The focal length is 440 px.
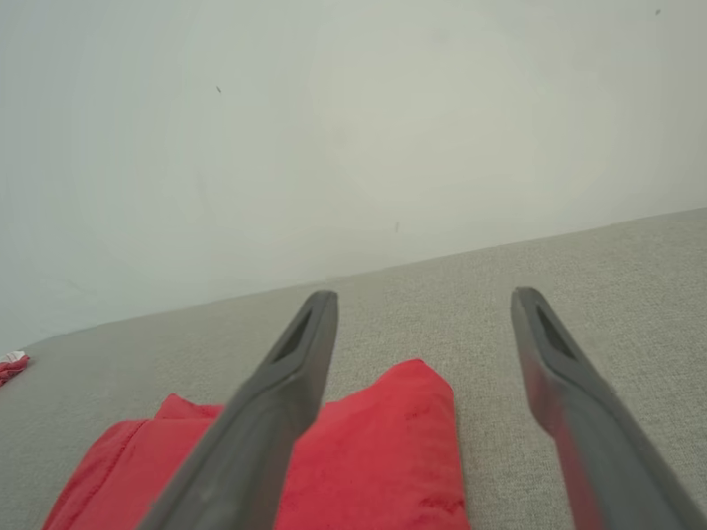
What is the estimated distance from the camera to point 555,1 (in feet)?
1.611

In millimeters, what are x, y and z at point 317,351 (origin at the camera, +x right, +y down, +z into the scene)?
(-7, 18, 95)

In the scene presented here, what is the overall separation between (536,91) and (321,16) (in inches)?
11.21

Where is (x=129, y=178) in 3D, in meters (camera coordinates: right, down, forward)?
(-0.331, -0.130, 0.739)

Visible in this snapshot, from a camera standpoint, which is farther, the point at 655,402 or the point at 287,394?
the point at 655,402

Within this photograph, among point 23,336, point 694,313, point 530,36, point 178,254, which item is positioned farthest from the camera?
point 23,336

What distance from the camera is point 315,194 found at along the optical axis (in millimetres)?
666

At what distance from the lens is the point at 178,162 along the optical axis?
2.312 ft

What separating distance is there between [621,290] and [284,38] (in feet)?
1.694

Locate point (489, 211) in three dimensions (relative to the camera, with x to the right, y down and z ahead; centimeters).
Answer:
(19.4, -7.8, 60.4)

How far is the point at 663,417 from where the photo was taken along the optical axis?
194 millimetres

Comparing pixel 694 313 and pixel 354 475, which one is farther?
pixel 694 313

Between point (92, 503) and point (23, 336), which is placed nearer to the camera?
point (92, 503)

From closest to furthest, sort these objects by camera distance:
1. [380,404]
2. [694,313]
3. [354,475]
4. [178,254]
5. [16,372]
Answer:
[354,475], [380,404], [694,313], [16,372], [178,254]

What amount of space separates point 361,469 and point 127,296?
0.739 metres

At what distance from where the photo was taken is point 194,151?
2.267 feet

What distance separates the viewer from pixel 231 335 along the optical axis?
449mm

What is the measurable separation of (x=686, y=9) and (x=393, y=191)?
42.1 centimetres

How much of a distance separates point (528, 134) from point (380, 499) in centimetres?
50.8

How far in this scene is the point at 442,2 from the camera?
20.81 inches

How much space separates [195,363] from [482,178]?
1.370 feet

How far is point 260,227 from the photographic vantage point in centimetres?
71.1

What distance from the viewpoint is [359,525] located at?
0.180 metres
